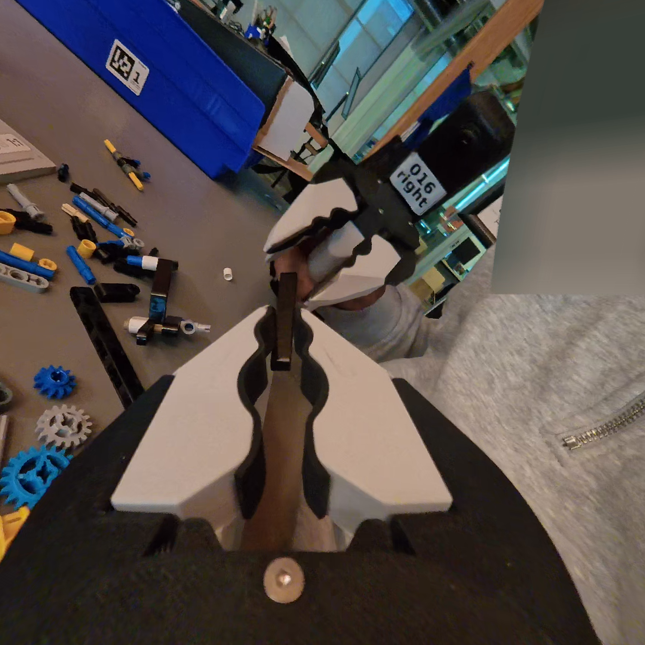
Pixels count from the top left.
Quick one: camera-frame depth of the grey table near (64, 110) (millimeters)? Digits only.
276
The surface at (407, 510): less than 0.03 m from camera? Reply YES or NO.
NO.
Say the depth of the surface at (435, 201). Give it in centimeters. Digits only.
27.7
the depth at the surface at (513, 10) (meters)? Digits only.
2.353
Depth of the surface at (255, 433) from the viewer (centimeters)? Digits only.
7.6
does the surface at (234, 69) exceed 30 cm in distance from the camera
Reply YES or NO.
YES.
